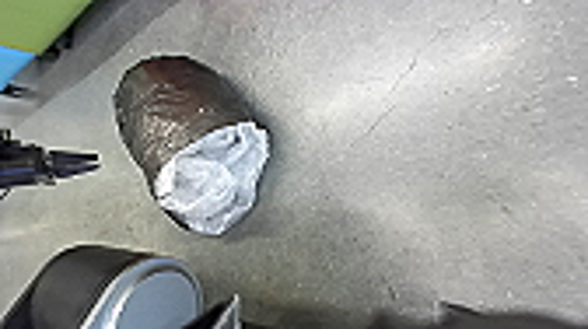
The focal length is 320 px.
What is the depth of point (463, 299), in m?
0.466
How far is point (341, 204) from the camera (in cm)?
58.2
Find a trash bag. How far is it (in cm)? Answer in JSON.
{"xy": [194, 138], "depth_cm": 53.9}
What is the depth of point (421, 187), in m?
0.510
